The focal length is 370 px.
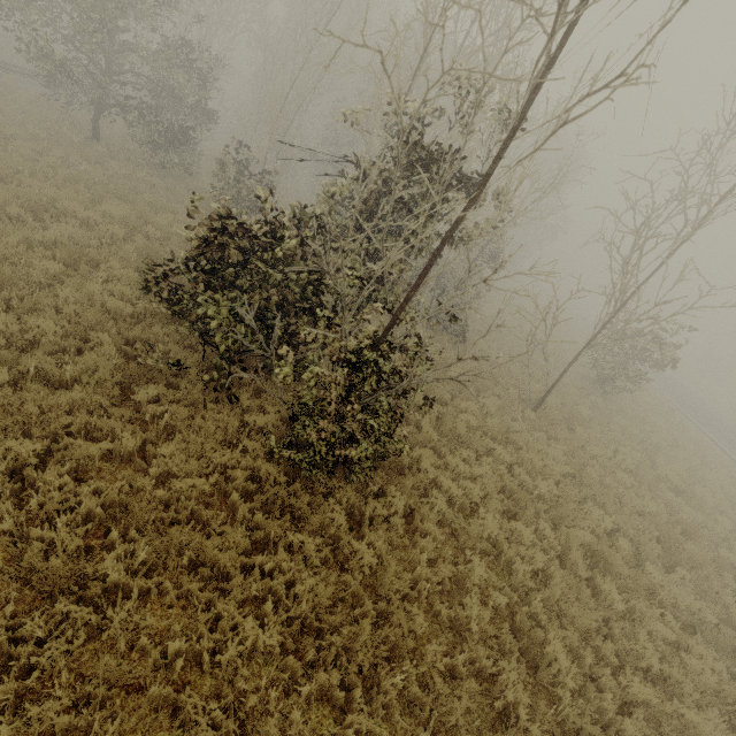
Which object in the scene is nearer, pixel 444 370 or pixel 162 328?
pixel 162 328

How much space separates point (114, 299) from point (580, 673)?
11.1 m

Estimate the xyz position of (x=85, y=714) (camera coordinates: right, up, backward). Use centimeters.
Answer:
(-252, -309, -328)

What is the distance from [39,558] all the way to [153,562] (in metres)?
1.19

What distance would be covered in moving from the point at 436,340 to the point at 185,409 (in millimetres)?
10876

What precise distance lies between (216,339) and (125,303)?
428 cm

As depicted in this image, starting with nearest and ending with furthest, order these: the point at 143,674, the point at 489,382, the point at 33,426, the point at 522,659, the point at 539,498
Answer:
1. the point at 143,674
2. the point at 33,426
3. the point at 522,659
4. the point at 539,498
5. the point at 489,382

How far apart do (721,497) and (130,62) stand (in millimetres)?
34108

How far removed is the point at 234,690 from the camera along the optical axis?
402 cm

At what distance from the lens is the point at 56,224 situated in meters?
10.4

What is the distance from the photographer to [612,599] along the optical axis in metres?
7.06

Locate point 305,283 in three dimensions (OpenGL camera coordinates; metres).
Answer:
(-1.20, 1.61, -7.03)

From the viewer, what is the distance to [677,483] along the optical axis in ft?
42.7

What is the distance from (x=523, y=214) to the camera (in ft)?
45.4

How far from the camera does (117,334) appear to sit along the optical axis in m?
7.79

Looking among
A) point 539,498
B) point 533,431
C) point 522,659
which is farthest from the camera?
point 533,431

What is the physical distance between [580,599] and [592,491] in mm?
4130

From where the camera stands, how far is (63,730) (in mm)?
3254

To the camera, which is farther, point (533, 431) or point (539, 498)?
point (533, 431)

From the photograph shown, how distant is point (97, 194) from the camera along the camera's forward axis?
1323 cm

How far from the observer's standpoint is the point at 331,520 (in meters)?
5.93

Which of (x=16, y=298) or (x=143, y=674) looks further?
(x=16, y=298)
